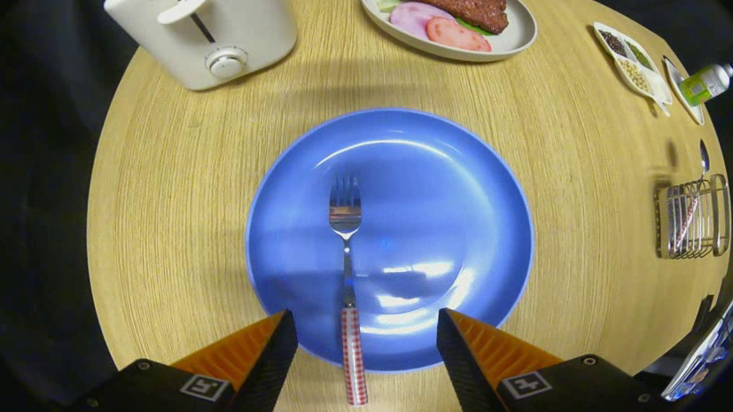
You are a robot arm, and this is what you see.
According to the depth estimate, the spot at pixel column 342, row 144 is 0.205 metres from the camera.
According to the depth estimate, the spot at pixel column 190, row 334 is 0.198 metres from the camera.
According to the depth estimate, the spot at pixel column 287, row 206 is 0.200 metres from the camera.
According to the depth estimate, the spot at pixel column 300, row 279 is 0.198 metres from the camera.
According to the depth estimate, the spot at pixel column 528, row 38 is 0.222 metres from the camera.
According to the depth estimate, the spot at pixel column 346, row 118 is 0.190 metres from the camera.
